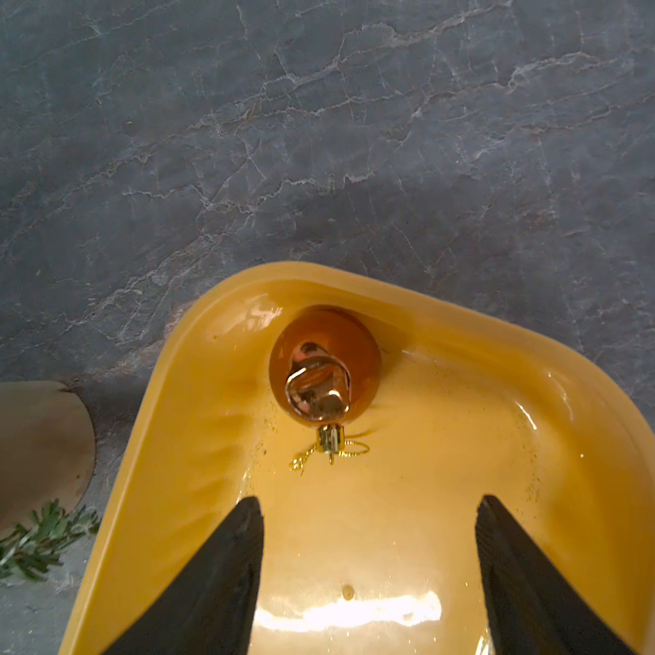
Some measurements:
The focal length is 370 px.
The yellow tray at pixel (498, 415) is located 3 inches from the end effector's fingertips.
